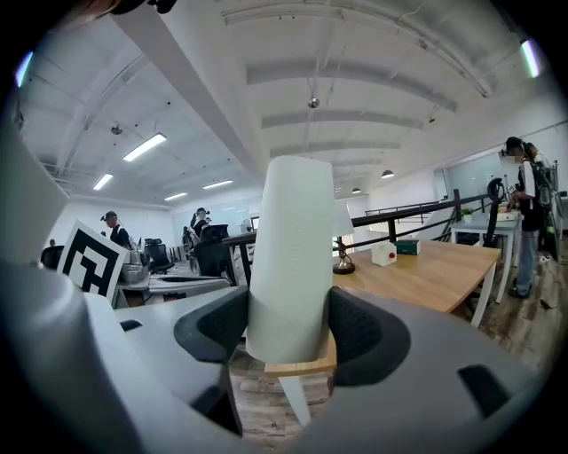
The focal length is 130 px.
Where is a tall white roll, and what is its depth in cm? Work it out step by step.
Location: (293, 257)
Endpoints: (254, 257), (332, 264)
Size in pixels = √((332 − 254)² + (264 − 257)²) = 78 px
Physical size ≈ 5.5 cm
Distance from the camera = focal length × physical size ÷ size in pixels = 130 × 5.5 ÷ 78 = 9.2 cm
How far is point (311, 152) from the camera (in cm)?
453.0
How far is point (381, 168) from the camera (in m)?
5.063
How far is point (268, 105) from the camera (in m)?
2.568
